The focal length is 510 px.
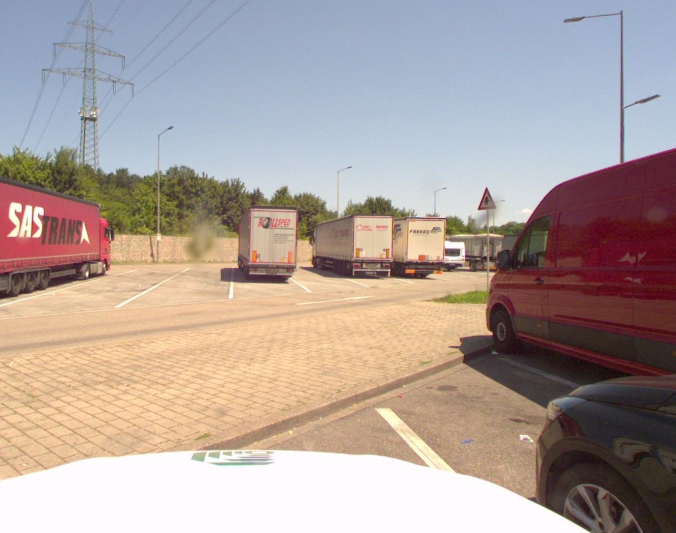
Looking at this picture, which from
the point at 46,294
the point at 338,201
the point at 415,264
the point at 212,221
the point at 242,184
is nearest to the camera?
the point at 46,294

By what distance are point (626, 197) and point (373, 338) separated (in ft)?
14.0

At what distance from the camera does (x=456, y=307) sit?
14.5 metres

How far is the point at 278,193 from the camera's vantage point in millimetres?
70564

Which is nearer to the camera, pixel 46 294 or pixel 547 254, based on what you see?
pixel 547 254

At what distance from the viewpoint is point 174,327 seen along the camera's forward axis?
10163mm

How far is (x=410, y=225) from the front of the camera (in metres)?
34.5

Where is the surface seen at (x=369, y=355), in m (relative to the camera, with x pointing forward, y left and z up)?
(7.63, -0.36, -1.25)

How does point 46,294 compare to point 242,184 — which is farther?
point 242,184

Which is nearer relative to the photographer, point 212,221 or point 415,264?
point 415,264

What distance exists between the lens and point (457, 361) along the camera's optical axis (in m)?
7.89

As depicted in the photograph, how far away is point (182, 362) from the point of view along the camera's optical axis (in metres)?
6.48

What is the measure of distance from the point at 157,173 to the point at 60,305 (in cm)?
4221

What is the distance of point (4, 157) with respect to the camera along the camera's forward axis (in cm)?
3822

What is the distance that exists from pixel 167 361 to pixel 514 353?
5397 mm

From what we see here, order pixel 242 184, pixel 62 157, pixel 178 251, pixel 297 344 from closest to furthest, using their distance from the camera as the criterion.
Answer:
pixel 297 344, pixel 62 157, pixel 178 251, pixel 242 184

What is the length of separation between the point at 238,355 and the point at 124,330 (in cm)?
387

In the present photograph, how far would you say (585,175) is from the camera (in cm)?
693

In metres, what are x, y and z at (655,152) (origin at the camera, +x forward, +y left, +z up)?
(5.87, -3.02, 1.12)

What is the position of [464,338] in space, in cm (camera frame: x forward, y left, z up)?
(950, -202, -122)

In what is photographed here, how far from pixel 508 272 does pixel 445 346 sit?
1496 millimetres

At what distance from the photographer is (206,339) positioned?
325 inches

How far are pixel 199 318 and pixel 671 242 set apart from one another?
359 inches
